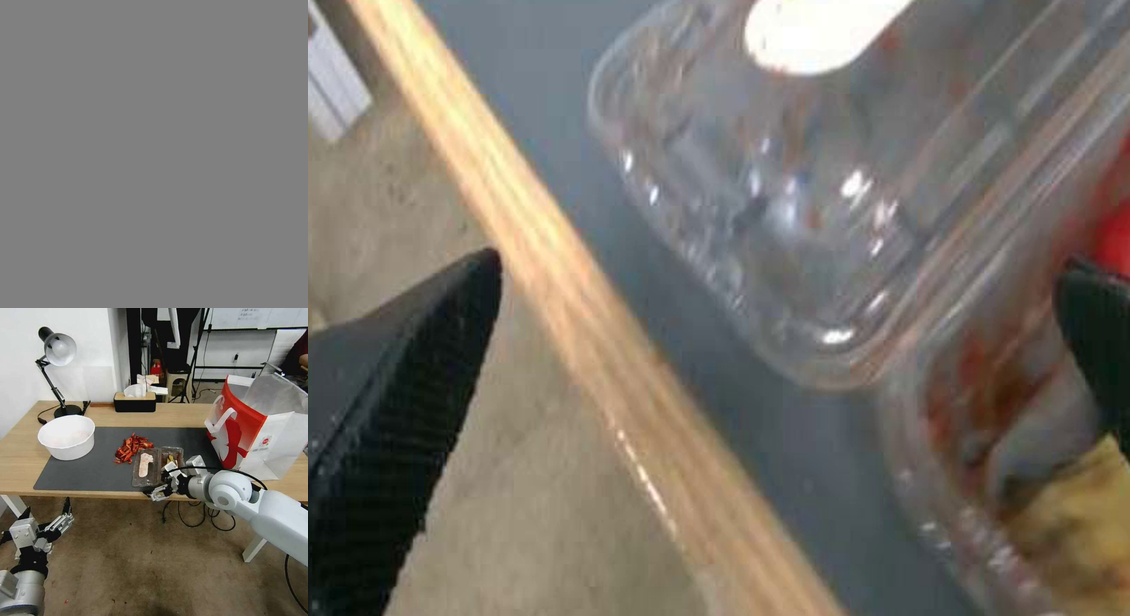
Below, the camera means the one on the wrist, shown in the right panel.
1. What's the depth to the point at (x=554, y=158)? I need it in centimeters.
19.3 centimetres
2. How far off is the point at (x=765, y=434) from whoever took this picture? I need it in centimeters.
16.0 centimetres
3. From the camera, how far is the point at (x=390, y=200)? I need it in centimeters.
116.3 centimetres
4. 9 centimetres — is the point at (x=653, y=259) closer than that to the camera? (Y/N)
N
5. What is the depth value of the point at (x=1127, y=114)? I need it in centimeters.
15.0 centimetres
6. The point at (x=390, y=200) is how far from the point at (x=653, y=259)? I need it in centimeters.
113.4 centimetres
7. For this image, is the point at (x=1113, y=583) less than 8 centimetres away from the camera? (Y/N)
N
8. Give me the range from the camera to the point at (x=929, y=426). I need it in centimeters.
14.1 centimetres
